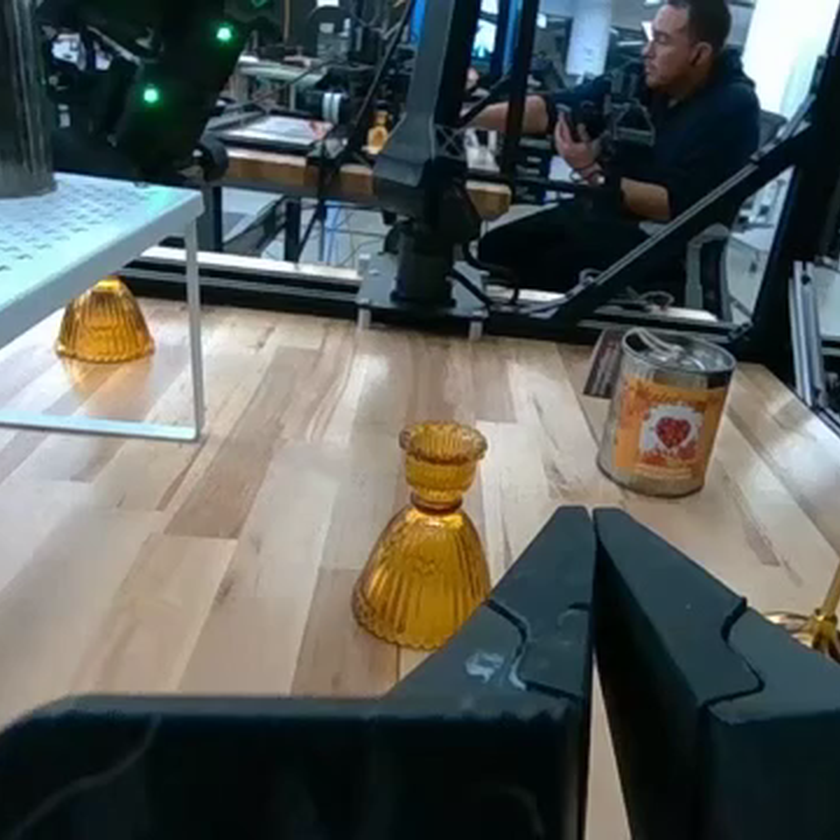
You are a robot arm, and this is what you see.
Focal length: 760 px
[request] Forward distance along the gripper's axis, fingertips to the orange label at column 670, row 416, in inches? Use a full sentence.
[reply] In the gripper's forward direction, the gap from the tips to the orange label at column 670, row 416 measures 14.3 inches.
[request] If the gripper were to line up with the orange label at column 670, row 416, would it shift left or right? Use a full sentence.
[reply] Relative to my fingers, the orange label at column 670, row 416 is on my right.
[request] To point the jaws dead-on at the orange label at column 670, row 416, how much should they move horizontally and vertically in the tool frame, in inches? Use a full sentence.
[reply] Aligning the claw with the orange label at column 670, row 416 in the gripper's frame takes 3.3 inches to the right and 4.1 inches down.
